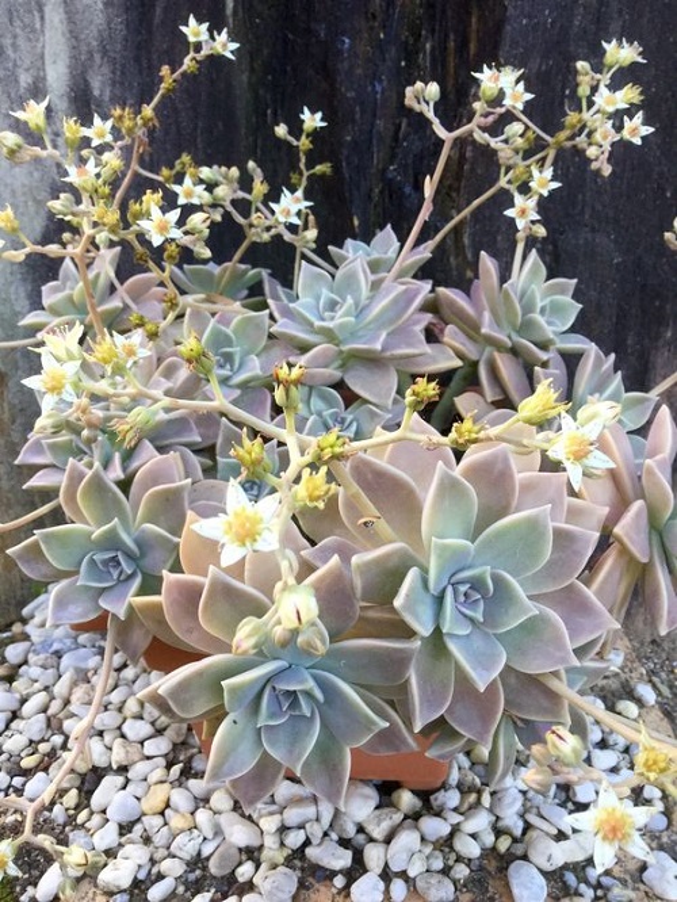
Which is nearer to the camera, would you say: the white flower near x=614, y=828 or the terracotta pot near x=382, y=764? The white flower
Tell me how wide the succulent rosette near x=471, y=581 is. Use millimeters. Approx. 109mm
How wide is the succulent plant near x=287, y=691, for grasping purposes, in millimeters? Approx. 84mm
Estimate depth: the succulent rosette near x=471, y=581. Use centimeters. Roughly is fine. Approx. 41cm
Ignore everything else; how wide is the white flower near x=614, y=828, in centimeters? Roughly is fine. Approx. 2cm
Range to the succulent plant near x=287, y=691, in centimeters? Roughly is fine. Approx. 40cm
